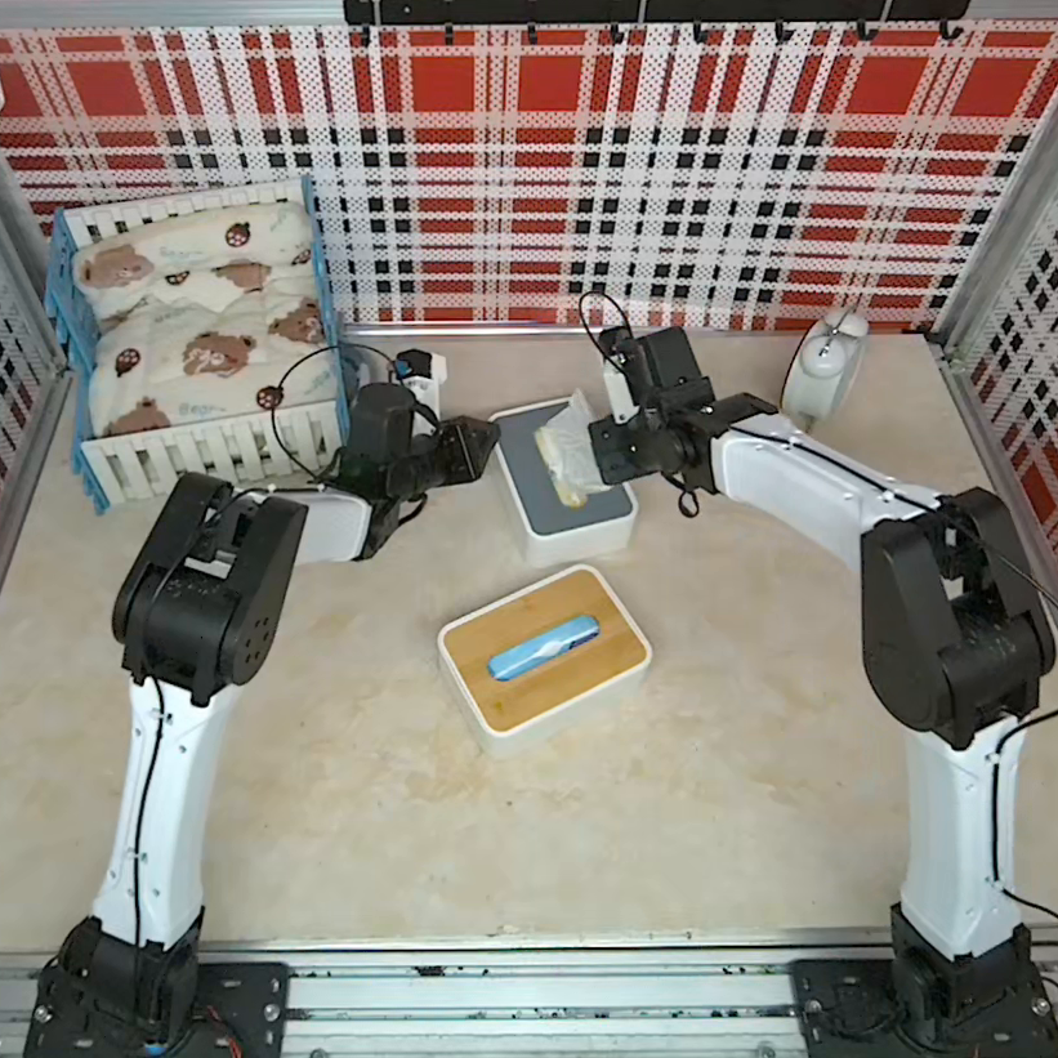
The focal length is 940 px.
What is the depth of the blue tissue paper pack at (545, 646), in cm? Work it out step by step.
Opposite edges: (490, 674), (600, 619)
Real size ≈ 12.1 cm
Size in the image = sqrt((600 - 490)^2 + (674 - 619)^2) = 123 px
Depth = focal length * real size / size in the image = 940 * 12.1 / 123 = 92.5 cm
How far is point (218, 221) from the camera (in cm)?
109.0
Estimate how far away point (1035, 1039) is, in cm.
73.4
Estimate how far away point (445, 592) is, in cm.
100.1
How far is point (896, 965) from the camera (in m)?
0.676
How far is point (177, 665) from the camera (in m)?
0.618
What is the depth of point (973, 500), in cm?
57.5
